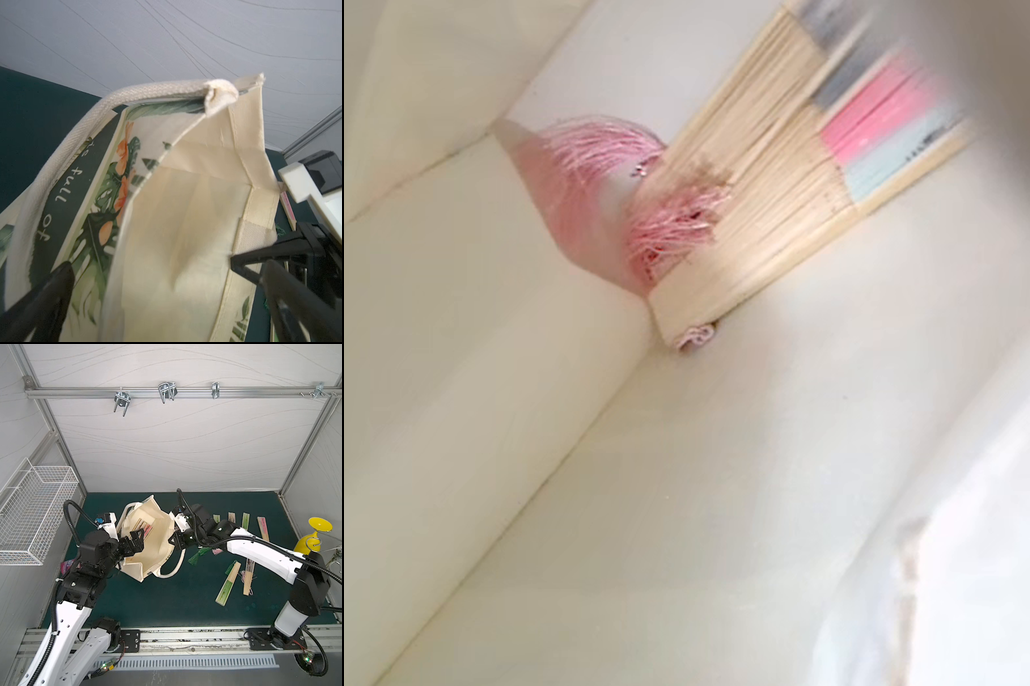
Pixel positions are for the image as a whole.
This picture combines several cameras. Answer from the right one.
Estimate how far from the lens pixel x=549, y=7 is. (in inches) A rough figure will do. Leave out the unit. 11
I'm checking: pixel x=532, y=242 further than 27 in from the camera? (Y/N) N.
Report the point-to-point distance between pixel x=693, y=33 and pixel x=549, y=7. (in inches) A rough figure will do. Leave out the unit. 2
